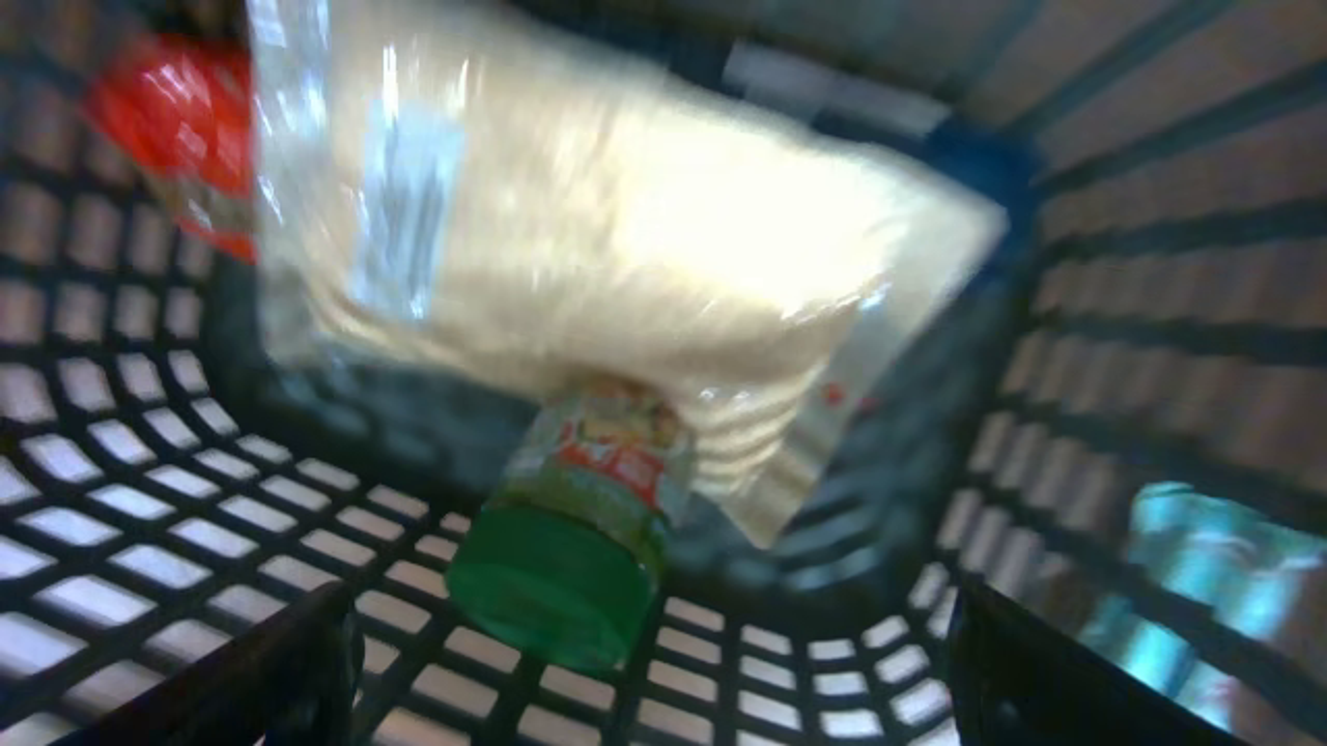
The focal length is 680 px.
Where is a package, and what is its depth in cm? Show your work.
Pixel: (550, 220)
Endpoints: (259, 133), (881, 369)
Span in the image = sqrt((881 - 259)**2 + (369 - 133)**2) = 665 px
Actual span ~ 22.6 cm
Depth = focal length * actual span / span in the image = 680 * 22.6 / 665 = 23.1 cm
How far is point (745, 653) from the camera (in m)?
0.28
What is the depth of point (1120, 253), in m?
0.23
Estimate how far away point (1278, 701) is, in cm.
13.7
